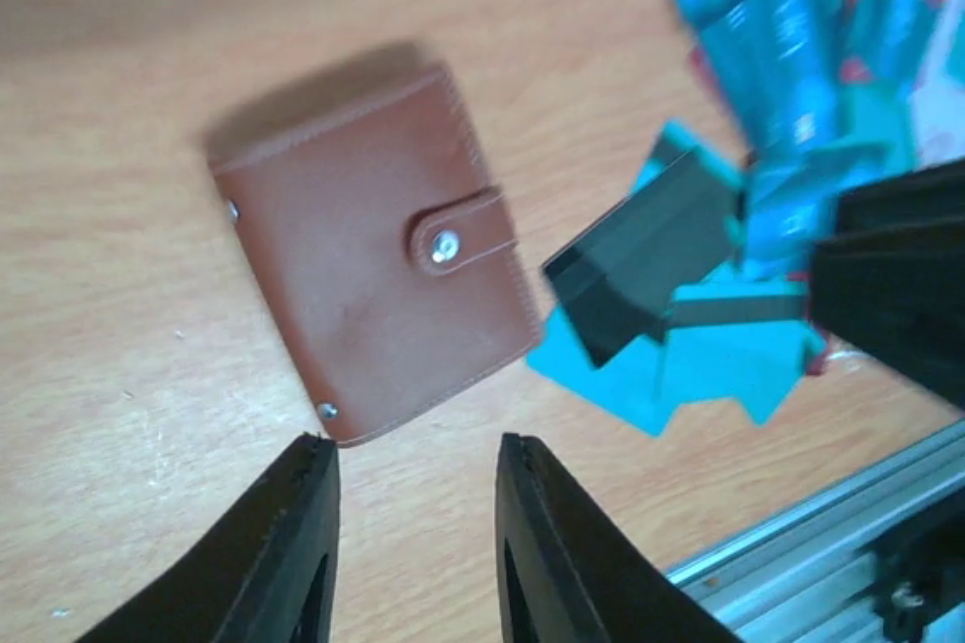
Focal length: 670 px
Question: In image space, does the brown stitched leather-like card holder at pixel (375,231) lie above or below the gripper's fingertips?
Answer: above

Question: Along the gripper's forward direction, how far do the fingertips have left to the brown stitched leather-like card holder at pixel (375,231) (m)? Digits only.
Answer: 0.117

